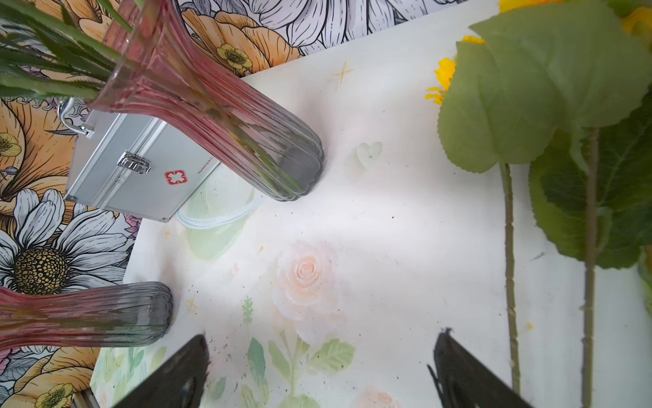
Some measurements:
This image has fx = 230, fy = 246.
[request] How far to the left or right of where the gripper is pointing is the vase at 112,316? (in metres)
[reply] Left: 0.328 metres.
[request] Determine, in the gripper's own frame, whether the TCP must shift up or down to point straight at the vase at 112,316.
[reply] Down.
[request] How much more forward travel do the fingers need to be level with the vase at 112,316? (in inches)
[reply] ~7.4 inches.
